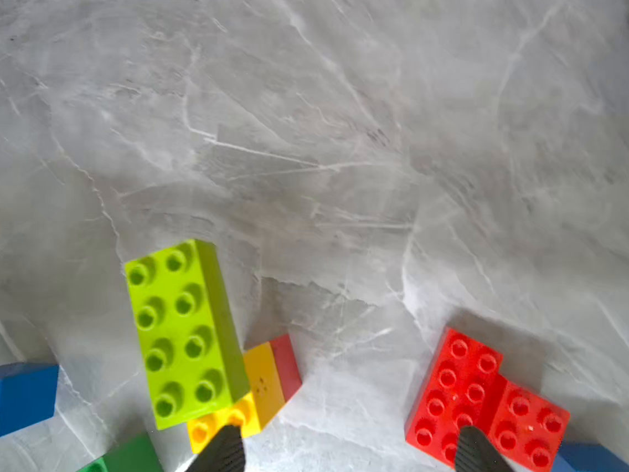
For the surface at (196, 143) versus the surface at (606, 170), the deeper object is the surface at (196, 143).
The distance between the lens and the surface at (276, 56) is 11 in.
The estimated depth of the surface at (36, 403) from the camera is 10 in.
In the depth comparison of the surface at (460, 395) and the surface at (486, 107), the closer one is the surface at (460, 395).
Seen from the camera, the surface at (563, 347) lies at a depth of 8 in.
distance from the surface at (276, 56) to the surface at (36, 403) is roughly 10 in
